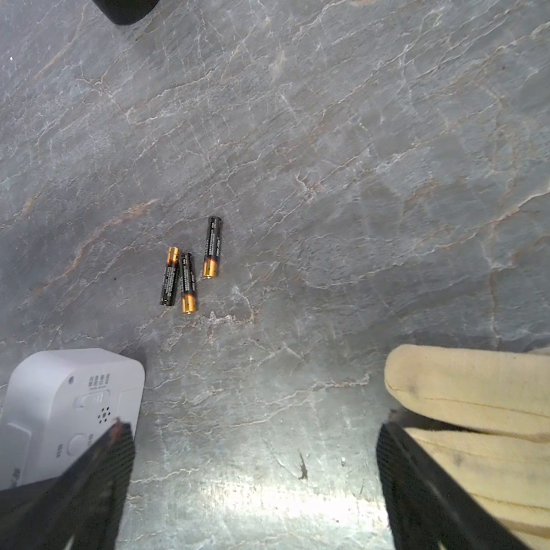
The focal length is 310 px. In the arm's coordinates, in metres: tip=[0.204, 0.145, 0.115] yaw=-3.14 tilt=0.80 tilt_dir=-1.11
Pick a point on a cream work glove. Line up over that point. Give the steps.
Cream work glove: pixel (523, 428)
Spot straight below the gripper: (325, 396)
Error right in the image ≈ 0.092 m
Error up in the image ≈ -0.006 m
Image right, in the arm's axes = (cos(yaw), sin(yaw)) = (cos(-3.14), sin(-3.14)) = (-1.000, -0.002)
Image up, in the arm's axes = (-sin(yaw), cos(yaw)) = (0.002, -1.000)
Move = error right × image right + error up × image up = 0.092 × (-1.000, -0.002) + (-0.006) × (0.002, -1.000) = (-0.092, 0.006) m
New position = tip + move = (0.204, 0.145) + (-0.092, 0.006) = (0.112, 0.151) m
Distance to move = √((-0.092)² + 0.006²) = 0.092 m
Already lined up (within 0.02 m)? 0.092 ≥ 0.02, so no
